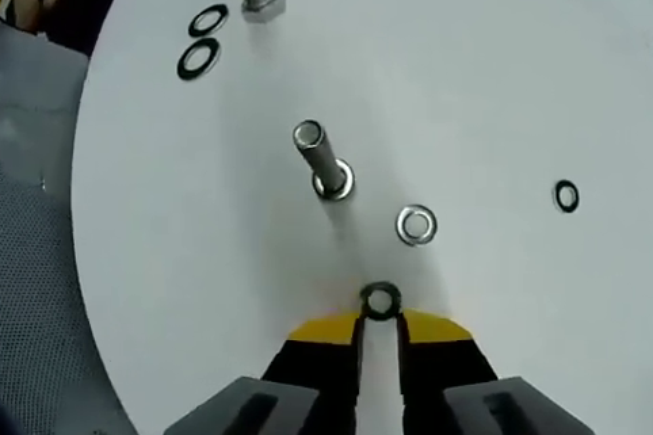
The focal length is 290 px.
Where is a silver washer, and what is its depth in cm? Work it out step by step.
Position in the image: (416, 212)
Edge pixels: (396, 225), (436, 225)
Size in the image = 436 − 396 = 40 px
Actual size ≈ 1.9 cm
Distance from the camera = focal length × actual size / size in the image = 290 × 1.9 / 40 = 13.8 cm
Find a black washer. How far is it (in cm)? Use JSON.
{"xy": [187, 73], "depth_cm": 15.6}
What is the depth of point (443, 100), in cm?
14.8
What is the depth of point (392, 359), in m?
0.118
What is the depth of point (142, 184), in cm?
14.0
